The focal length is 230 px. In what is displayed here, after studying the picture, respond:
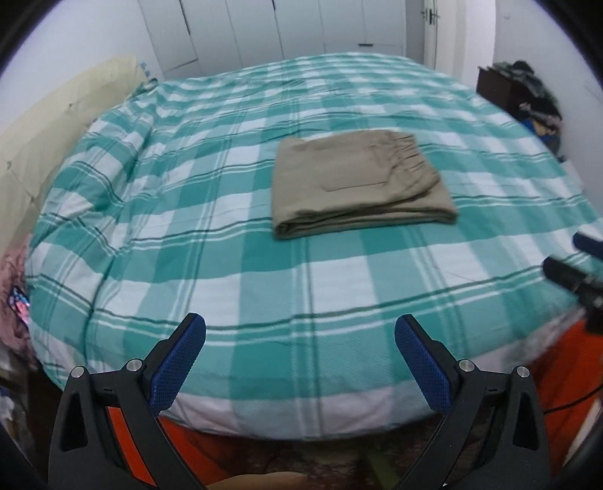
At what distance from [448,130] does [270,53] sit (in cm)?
195.8

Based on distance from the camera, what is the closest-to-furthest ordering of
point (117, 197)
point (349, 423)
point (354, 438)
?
1. point (349, 423)
2. point (354, 438)
3. point (117, 197)

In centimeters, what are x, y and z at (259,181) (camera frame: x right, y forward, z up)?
(-7.5, 44.5, 13.5)

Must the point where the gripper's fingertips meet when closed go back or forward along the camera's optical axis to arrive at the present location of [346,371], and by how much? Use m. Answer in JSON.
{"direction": "forward", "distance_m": 0.090}

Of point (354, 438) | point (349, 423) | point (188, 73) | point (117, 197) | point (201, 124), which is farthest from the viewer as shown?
point (188, 73)

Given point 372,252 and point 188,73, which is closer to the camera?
point 372,252

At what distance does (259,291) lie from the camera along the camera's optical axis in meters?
0.302

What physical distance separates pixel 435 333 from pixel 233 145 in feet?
1.915

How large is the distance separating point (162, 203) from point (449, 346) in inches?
23.43

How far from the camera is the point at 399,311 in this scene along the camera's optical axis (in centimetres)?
25.3

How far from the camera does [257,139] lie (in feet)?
1.774

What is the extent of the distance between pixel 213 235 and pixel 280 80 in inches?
35.38

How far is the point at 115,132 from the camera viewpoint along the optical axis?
1.720 feet

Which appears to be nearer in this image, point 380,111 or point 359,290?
point 359,290

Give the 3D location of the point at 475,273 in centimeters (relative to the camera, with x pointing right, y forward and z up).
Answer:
(25.7, 26.0, -3.4)

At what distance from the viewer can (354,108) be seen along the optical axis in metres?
0.570

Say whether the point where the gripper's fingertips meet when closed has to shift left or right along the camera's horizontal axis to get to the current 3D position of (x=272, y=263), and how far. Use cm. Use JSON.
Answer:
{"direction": "left", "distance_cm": 3.5}

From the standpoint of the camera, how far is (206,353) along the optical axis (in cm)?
25.2

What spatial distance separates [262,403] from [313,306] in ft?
0.434

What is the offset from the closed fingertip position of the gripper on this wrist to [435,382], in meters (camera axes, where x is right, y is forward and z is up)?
(0.053, -0.064, -0.016)

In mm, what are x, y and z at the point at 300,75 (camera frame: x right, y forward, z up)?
(14, 869, 815)

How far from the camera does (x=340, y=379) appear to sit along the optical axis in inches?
8.53

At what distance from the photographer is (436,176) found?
32.1 centimetres

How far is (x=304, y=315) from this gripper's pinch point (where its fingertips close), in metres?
0.148

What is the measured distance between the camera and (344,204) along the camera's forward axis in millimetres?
339

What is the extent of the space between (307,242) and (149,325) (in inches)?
10.55

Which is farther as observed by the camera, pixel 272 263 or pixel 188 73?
pixel 188 73
